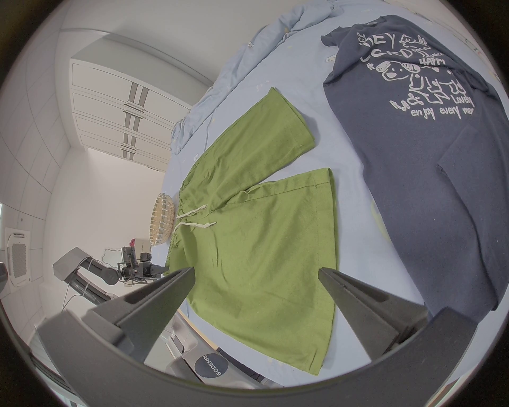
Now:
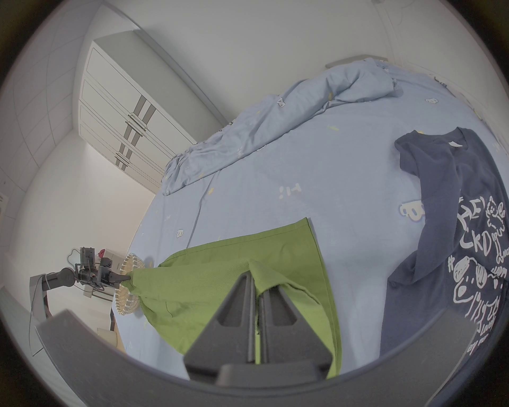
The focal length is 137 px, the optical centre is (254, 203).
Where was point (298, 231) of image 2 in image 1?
[269, 95]
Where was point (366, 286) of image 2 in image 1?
[311, 92]
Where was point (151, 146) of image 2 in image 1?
[152, 125]
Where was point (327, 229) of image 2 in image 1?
[284, 85]
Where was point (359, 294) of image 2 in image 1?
[307, 97]
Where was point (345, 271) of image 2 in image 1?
[297, 94]
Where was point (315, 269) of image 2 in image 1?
[280, 101]
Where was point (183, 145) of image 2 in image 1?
[182, 113]
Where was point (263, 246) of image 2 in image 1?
[251, 113]
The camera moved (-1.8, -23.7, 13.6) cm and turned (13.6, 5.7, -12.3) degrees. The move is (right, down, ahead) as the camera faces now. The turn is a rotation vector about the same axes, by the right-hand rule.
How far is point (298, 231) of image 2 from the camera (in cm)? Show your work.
Same point in image 1: (269, 95)
Lens distortion: too large to triangulate
Depth ≈ 22.1 cm
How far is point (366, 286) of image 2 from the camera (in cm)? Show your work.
Same point in image 1: (311, 92)
Lens distortion: too large to triangulate
Depth ≈ 12.5 cm
